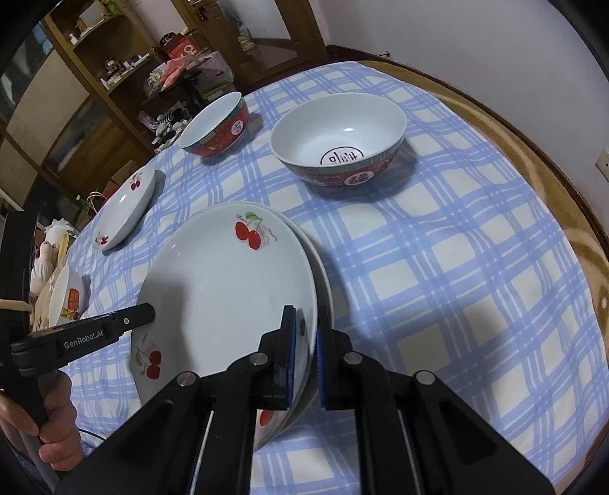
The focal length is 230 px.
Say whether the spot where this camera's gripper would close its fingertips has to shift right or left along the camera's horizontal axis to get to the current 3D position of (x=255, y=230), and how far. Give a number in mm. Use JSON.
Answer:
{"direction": "left", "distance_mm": 36}

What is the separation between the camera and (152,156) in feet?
3.738

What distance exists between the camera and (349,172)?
0.151 metres

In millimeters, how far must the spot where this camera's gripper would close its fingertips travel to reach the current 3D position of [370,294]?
49

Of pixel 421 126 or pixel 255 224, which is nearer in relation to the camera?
pixel 255 224

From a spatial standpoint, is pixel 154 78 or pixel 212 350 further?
pixel 154 78

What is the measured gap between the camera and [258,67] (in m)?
1.454

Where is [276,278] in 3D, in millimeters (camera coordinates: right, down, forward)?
(-18, 17, 152)

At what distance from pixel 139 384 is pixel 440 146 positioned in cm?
35.1

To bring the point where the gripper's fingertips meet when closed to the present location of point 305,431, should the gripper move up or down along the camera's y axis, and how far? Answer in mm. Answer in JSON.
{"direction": "down", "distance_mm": 84}

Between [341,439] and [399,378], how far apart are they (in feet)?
0.288

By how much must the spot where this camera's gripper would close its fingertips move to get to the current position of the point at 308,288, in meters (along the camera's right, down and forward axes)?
(0.001, -0.018, -0.011)

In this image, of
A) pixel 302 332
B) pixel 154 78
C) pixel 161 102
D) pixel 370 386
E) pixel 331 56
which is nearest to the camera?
pixel 370 386

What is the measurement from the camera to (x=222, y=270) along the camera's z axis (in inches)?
7.33

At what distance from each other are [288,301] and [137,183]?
0.435 metres

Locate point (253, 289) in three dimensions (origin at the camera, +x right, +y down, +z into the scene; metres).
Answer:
(-0.036, 0.026, 0.166)

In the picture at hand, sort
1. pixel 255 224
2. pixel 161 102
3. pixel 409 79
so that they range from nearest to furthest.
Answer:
pixel 255 224
pixel 409 79
pixel 161 102

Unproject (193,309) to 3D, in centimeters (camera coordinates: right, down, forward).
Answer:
(-9.8, 5.0, 18.8)

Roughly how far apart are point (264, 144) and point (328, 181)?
144 mm

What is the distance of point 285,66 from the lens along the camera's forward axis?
1.520 metres

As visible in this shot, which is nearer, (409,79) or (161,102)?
(409,79)

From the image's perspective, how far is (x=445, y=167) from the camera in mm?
175

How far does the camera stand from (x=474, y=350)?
11.0 cm

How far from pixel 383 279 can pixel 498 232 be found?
106 millimetres

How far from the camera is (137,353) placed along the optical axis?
15.7cm

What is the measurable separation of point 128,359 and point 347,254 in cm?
27.3

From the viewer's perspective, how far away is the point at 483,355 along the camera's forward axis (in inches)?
4.18
